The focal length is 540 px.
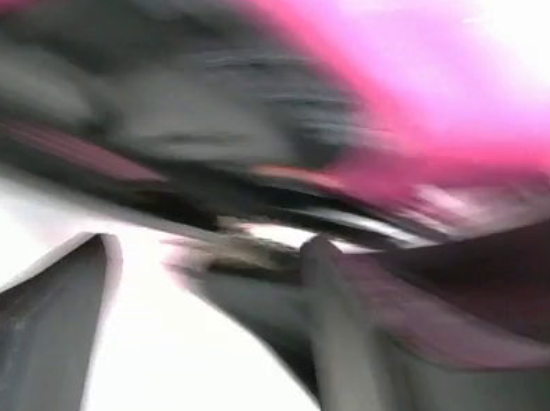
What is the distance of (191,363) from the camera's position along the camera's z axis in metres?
0.322

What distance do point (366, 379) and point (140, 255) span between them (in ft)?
0.775

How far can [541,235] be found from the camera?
0.549 ft

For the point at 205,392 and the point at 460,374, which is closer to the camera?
the point at 460,374

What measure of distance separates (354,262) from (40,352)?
0.215 ft

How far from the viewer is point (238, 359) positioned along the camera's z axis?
1.179 feet

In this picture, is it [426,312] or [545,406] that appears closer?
[545,406]

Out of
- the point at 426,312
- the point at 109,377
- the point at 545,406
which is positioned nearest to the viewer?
the point at 545,406

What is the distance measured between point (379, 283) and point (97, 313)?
6.5cm

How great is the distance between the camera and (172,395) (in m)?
0.306

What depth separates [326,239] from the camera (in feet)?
0.453

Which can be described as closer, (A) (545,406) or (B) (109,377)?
(A) (545,406)

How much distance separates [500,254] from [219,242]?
0.287ft

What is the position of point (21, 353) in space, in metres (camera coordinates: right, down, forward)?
(-0.038, 0.022, 0.079)

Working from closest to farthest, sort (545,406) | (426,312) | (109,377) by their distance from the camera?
(545,406) → (426,312) → (109,377)

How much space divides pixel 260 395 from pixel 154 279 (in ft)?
0.404

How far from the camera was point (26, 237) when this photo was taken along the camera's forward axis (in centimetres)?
24.6

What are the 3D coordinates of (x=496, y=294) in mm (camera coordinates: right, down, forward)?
(64, 26, 162)

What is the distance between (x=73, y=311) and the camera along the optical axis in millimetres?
105

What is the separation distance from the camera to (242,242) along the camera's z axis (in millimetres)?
182

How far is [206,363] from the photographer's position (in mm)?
333

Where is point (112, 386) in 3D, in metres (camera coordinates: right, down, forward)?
(-0.083, 0.093, 0.273)
